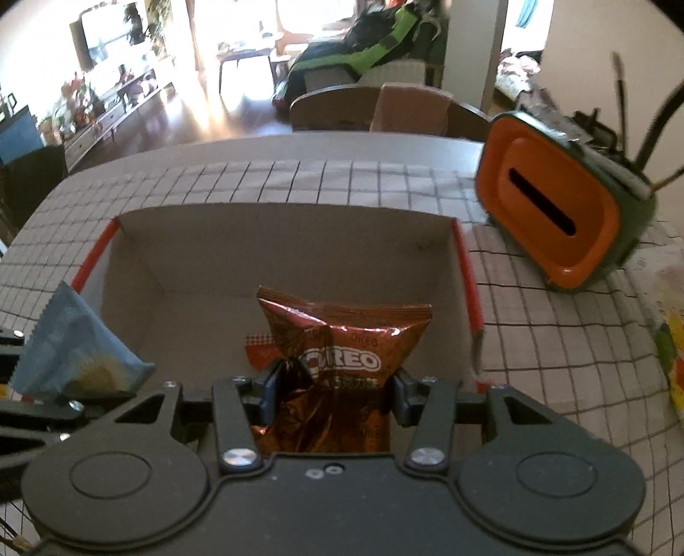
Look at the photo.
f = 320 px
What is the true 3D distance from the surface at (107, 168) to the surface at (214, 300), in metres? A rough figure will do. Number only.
0.5
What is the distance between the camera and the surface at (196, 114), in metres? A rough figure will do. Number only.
2.6
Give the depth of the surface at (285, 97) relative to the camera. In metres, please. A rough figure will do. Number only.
1.7
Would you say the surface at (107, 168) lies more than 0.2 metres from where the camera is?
Yes
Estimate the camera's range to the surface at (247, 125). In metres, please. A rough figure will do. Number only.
2.3
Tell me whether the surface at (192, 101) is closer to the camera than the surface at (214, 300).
No
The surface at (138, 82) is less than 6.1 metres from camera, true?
Yes
